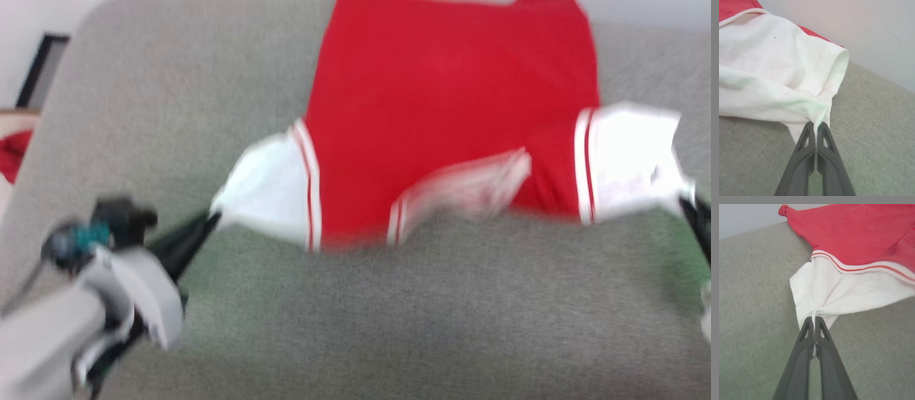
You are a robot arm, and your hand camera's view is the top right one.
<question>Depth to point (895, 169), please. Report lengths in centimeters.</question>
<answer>15.6 centimeters</answer>
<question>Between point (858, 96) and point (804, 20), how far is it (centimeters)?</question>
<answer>32.1 centimeters</answer>
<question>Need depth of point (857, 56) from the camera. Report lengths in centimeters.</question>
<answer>44.3 centimeters</answer>
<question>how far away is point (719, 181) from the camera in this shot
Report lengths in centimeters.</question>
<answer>11.6 centimeters</answer>
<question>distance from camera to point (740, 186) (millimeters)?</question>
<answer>117 millimeters</answer>
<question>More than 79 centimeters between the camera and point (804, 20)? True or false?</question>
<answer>False</answer>
